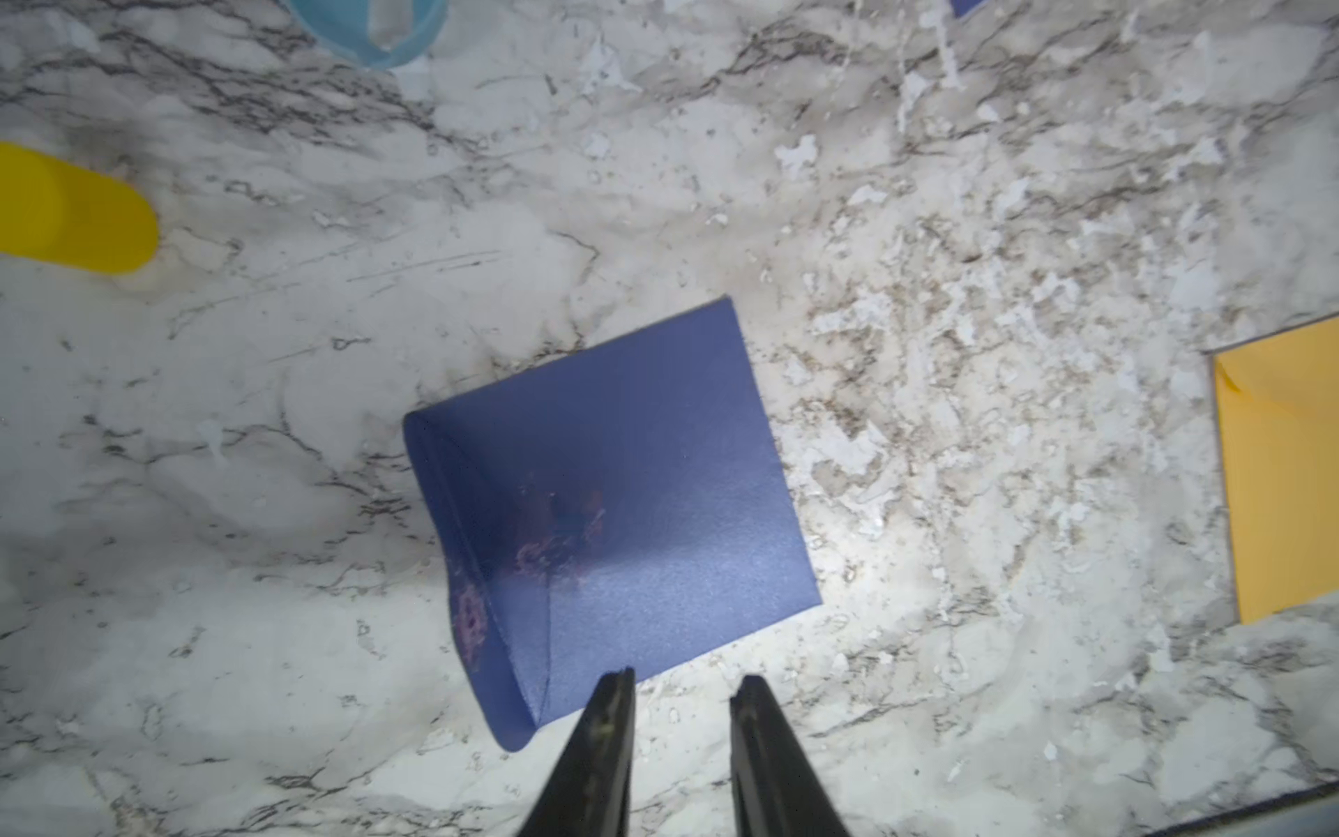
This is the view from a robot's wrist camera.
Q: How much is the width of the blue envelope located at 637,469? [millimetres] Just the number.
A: 119
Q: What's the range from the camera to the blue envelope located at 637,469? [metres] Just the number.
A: 0.163
